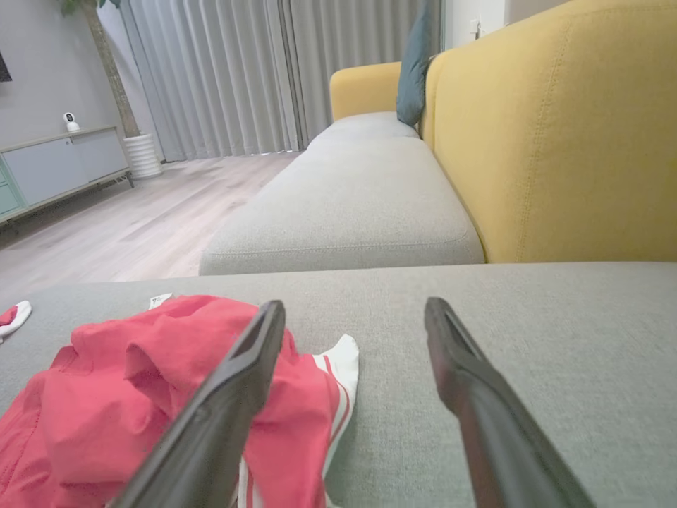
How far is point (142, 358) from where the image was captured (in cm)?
17.8

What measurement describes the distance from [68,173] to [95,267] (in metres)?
1.27

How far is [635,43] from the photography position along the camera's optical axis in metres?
0.41

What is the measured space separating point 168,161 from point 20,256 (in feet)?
8.18

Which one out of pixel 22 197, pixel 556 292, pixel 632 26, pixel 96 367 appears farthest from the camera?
pixel 22 197

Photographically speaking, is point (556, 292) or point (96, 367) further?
point (556, 292)

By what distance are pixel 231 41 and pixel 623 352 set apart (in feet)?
13.32

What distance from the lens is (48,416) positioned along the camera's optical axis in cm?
22.7

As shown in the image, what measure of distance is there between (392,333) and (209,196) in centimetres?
239.2

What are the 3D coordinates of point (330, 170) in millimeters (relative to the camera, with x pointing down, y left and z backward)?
(-242, 23, -1039)

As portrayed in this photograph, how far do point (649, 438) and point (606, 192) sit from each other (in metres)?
0.39

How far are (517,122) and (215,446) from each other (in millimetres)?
577

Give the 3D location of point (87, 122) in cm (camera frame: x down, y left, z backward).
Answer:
(-111.2, 212.2, -304.1)

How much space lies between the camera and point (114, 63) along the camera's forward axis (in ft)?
10.19

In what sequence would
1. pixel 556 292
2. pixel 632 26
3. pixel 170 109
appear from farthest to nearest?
1. pixel 170 109
2. pixel 632 26
3. pixel 556 292

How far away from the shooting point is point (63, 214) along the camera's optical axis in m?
2.52

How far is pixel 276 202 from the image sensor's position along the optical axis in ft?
2.67

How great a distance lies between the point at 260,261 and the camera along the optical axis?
2.163ft

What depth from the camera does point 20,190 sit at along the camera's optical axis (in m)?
2.07

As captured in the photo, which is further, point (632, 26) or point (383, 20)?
point (383, 20)

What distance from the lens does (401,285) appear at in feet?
1.33

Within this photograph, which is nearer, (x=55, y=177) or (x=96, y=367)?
(x=96, y=367)

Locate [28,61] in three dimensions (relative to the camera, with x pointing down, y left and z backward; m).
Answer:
(-1.389, 2.228, -2.559)
